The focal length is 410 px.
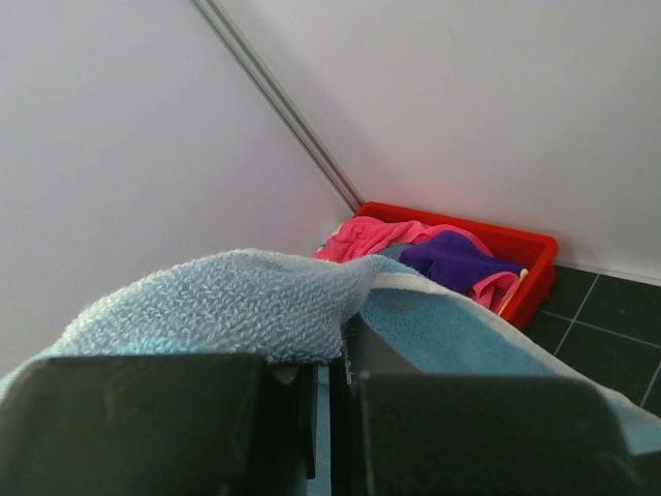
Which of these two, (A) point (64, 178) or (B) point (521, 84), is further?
(A) point (64, 178)

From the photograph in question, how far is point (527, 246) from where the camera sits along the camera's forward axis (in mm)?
596

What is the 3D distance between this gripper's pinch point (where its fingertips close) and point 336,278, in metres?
0.06

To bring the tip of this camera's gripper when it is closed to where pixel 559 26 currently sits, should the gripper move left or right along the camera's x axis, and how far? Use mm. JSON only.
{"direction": "right", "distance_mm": 213}

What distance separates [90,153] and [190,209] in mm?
173

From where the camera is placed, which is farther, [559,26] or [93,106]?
[93,106]

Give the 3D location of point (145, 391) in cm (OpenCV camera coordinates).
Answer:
(-1.5, 1.2, 3.2)

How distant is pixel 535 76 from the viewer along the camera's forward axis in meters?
0.42

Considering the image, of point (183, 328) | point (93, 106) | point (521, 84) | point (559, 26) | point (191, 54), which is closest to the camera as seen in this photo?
point (183, 328)

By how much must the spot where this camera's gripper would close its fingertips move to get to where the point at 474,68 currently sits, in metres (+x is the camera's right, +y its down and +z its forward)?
(0.166, -0.223, 0.312)

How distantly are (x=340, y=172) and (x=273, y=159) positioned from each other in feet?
0.49

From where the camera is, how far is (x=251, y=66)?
71.1 cm

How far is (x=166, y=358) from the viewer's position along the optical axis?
3.4 cm

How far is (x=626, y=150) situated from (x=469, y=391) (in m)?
0.50

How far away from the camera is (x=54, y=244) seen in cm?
60.3

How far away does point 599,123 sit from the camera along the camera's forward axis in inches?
16.43

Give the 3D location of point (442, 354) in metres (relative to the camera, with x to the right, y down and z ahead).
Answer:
(0.041, 0.040, 0.149)

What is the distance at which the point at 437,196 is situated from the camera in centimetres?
71.2

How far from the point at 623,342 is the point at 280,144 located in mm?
632

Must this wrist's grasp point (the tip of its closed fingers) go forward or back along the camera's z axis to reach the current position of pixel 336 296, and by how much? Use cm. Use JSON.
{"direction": "back", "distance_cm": 6.0}

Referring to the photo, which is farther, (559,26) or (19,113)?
(19,113)

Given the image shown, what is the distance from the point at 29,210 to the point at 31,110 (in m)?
0.14

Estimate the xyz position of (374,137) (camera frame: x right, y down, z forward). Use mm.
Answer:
(72, -187, 691)

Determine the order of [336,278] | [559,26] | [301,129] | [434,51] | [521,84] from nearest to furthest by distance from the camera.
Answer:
[336,278] → [559,26] → [521,84] → [434,51] → [301,129]

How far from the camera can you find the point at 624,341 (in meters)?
0.50

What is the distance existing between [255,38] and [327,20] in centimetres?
18.7

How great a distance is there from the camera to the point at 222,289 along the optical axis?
0.07 m
